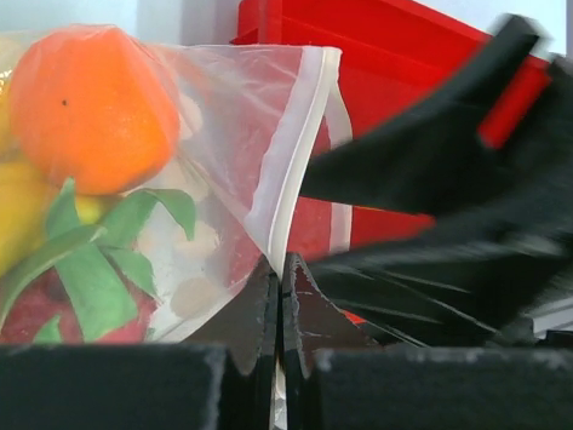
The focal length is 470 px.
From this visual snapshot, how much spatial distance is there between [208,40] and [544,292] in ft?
1.062

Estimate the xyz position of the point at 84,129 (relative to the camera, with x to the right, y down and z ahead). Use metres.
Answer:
(-0.094, -0.040, 0.218)

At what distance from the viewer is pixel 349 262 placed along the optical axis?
0.162 metres

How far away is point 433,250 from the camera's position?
154mm

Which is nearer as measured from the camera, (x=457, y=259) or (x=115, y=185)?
(x=457, y=259)

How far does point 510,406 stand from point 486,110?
186 mm

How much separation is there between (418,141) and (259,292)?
0.405ft

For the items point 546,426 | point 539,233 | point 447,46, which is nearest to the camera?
point 546,426

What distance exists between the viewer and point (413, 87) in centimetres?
55.2

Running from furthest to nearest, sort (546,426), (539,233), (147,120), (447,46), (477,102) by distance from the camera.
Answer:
(447,46) > (147,120) > (477,102) > (539,233) > (546,426)

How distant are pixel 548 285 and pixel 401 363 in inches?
5.81

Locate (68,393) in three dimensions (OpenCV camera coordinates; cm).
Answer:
(-1.5, 1.2, 3.3)

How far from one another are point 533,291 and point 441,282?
0.101ft

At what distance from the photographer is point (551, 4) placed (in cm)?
76.9

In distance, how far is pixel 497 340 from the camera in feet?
0.569

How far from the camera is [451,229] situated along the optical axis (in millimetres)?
155

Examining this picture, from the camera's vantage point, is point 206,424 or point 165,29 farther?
point 165,29

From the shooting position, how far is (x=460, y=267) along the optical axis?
158 mm

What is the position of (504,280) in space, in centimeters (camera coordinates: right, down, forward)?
(7.4, 2.2, 16.2)

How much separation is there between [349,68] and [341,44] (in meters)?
0.032

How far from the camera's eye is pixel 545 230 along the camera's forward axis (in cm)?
14.1

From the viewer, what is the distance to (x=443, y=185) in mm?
222

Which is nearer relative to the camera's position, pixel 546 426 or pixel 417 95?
pixel 546 426
